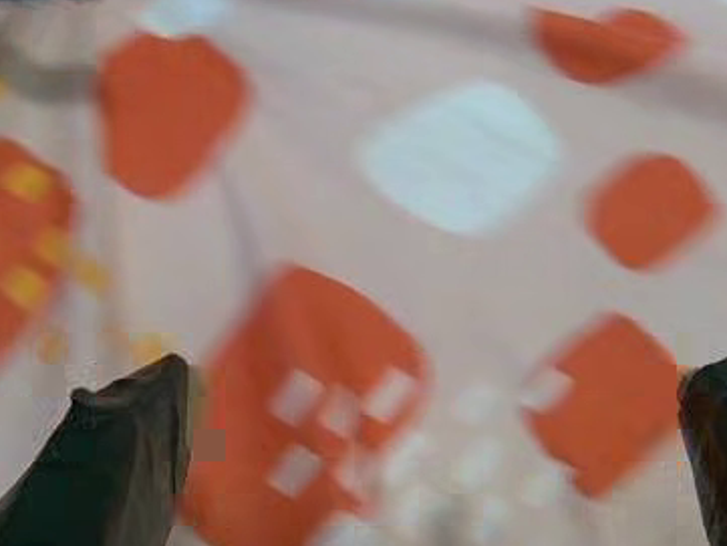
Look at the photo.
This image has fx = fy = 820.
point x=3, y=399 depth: 9.4 in
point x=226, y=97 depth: 10.8 in
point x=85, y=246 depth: 10.0 in
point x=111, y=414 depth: 3.3 in
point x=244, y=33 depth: 11.1 in
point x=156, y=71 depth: 10.7 in
